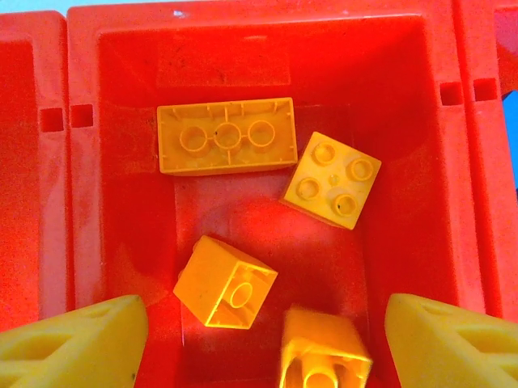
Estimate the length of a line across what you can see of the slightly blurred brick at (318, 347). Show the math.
Physical span ≈ 3.3 cm
Edges: (282, 347), (364, 347)
Span in pixels = 364 - 282 = 82 px
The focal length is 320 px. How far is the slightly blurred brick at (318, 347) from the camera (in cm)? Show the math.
Distance from the camera = focal length × physical span / span in pixels = 320 × 3.3 / 82 = 12.9 cm
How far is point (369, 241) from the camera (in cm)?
15.7
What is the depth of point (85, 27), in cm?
9.7
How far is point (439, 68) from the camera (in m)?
0.099
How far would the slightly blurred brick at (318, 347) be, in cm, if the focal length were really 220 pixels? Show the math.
Distance from the camera = focal length × physical span / span in pixels = 220 × 3.3 / 82 = 8.9 cm
